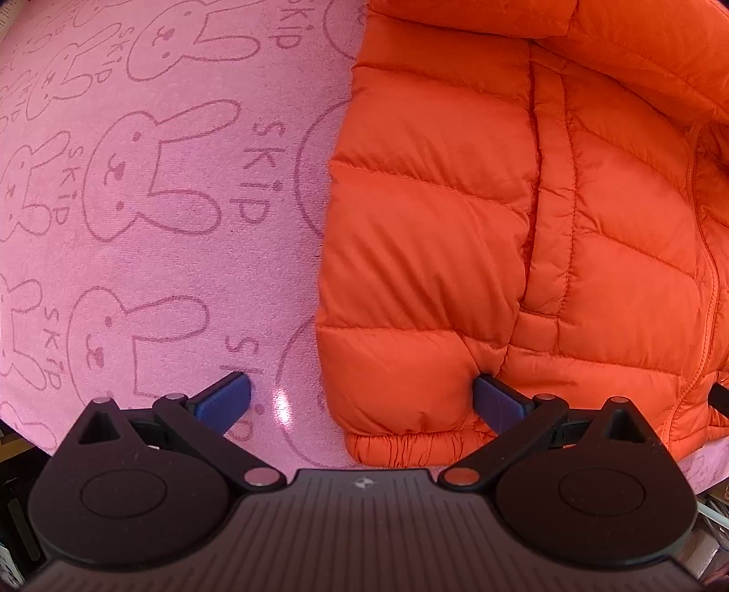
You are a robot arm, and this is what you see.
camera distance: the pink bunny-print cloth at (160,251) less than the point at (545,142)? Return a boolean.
false
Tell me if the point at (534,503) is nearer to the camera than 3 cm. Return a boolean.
false
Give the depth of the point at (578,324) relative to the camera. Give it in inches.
The distance from the camera to the point at (578,324) is 5.3 in.
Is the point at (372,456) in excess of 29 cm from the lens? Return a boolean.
false
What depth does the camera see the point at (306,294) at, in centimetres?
Measured from the camera, the point at (306,294) is 16.0 cm away.
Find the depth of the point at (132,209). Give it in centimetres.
The point at (132,209) has a depth from the camera of 15.5 cm.
